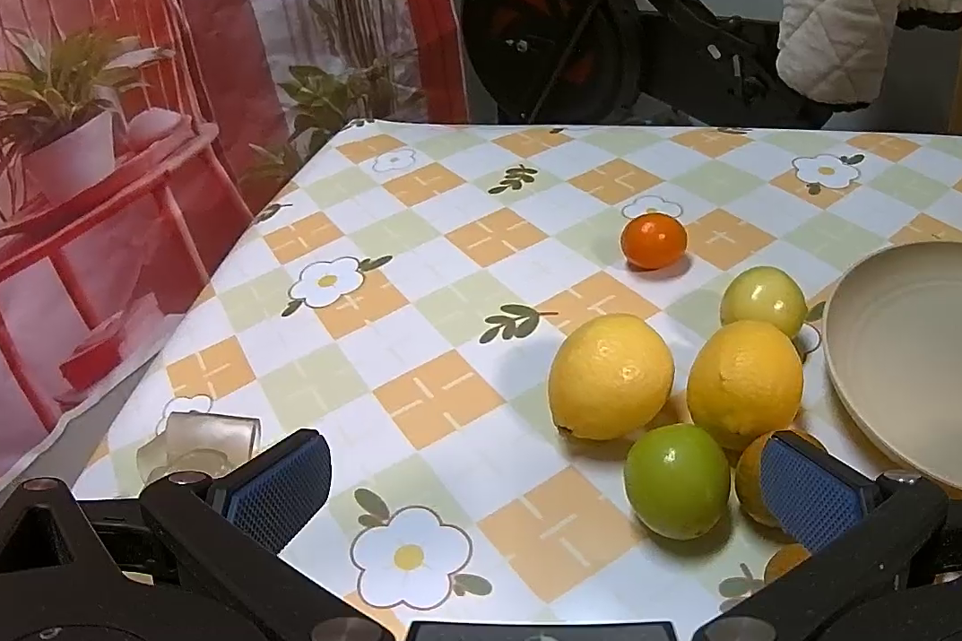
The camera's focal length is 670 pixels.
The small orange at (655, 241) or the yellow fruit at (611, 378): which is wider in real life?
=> The yellow fruit
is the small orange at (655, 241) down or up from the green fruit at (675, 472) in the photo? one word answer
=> Up
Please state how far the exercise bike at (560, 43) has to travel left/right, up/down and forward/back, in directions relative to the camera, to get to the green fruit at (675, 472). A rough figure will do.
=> Right: 1 centimeter; down: 56 centimeters; back: 106 centimeters
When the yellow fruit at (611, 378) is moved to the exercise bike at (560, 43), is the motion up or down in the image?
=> Up
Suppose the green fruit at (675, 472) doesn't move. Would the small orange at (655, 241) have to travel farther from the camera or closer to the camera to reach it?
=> Closer
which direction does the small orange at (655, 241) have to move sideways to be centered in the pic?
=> Left
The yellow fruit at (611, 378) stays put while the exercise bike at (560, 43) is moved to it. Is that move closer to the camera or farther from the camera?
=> Closer
